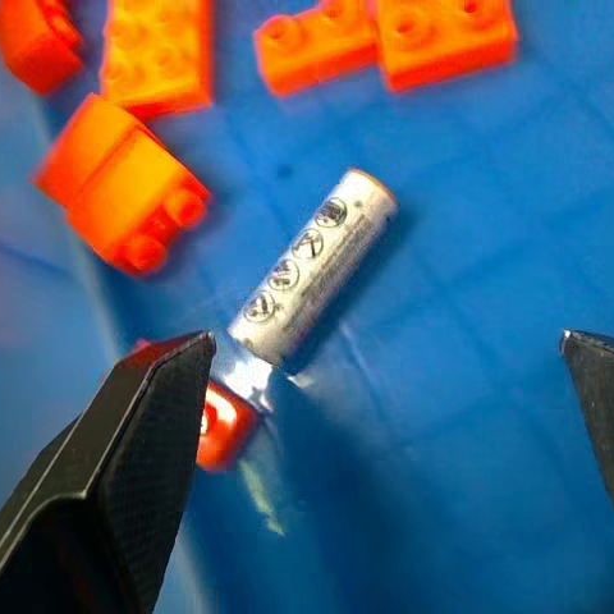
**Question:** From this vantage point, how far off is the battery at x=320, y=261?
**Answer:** 11.1cm

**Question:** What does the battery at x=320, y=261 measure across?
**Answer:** 1.4cm

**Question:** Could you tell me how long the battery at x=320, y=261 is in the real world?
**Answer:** 4.7cm

